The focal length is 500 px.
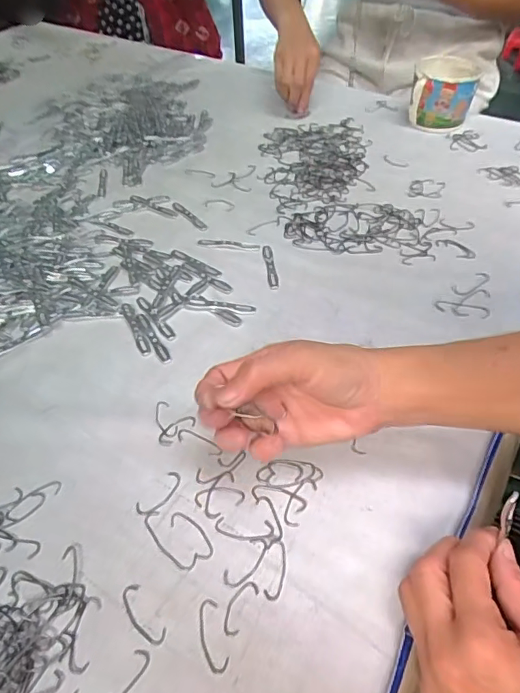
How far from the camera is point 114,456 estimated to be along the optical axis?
1.262 feet

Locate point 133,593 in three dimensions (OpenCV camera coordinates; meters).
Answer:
(-0.080, 0.156, 0.316)

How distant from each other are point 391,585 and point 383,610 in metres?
0.016

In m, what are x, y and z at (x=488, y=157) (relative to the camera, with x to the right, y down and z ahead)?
(0.311, -0.257, 0.678)

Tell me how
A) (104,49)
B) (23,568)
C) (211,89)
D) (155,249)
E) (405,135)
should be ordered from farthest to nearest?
(104,49), (211,89), (405,135), (155,249), (23,568)

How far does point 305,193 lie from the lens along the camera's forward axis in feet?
2.069

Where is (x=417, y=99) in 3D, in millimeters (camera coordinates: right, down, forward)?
(225, -353, 713)

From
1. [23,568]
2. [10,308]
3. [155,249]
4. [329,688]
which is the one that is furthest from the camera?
[155,249]

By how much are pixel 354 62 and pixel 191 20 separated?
0.489m

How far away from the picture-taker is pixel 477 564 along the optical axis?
0.256m

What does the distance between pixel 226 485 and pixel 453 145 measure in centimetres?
60.0

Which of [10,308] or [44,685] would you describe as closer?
[44,685]

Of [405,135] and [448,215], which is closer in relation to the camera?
[448,215]

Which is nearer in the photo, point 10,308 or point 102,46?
point 10,308

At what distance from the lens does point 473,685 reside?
0.223 meters

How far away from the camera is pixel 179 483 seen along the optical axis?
0.367 meters

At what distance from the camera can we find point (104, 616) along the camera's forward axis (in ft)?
1.015

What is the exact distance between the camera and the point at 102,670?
0.289 m

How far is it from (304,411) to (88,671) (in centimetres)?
19.7

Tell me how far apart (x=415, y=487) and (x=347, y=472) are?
4.9 cm

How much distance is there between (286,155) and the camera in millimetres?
696

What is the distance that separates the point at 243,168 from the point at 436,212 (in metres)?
0.259

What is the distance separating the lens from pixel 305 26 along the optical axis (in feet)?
2.384
